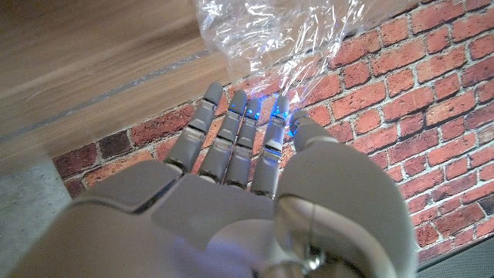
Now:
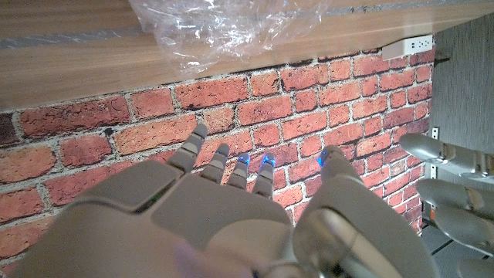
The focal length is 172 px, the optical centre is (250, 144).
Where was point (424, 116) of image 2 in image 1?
out of view
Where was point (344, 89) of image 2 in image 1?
[403, 52]
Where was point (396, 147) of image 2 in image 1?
[484, 107]
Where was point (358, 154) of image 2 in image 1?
[429, 122]
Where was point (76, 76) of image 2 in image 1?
[166, 94]
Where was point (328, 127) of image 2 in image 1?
[387, 97]
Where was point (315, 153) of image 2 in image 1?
[373, 128]
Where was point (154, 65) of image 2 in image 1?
[216, 72]
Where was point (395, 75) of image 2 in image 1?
[475, 17]
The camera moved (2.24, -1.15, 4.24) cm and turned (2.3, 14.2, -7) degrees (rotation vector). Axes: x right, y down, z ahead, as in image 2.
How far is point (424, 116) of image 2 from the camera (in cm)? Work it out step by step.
Match in image 1: out of view, so can't triangulate
Depth by eye ~ 75.2 cm
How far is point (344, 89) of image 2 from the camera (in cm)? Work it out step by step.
Match in image 1: (403, 52)
Lens distortion: small, but non-square pixels can throw off triangulation
Depth by eye ~ 59.1 cm
